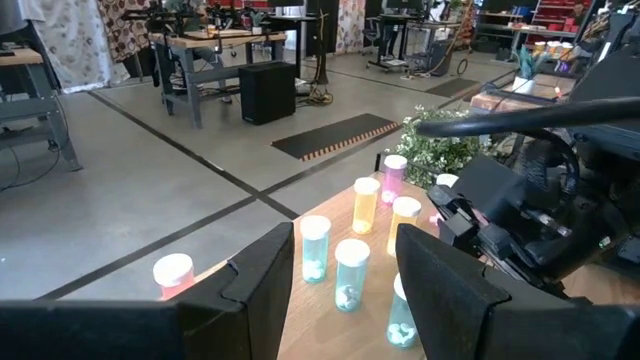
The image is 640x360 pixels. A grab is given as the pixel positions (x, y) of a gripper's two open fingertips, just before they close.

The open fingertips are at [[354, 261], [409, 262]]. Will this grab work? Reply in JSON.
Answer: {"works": false, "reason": "finger_hits_object"}

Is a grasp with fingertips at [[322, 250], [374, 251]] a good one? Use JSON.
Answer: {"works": false, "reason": "misses"}

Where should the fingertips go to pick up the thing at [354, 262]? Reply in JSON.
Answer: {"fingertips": [[320, 274], [378, 277]]}

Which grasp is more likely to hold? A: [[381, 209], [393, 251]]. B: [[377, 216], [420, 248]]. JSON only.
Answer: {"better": "B", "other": "blocked"}

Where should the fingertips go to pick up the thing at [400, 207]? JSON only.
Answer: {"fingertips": [[379, 223], [426, 233]]}

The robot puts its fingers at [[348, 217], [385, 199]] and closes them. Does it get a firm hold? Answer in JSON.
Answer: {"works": true}

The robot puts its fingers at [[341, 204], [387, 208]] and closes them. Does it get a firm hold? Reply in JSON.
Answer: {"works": true}

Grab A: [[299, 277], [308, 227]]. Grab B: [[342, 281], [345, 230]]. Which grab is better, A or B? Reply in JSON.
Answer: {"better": "A", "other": "slips"}

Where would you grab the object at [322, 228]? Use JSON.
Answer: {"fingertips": [[290, 250], [341, 251]]}

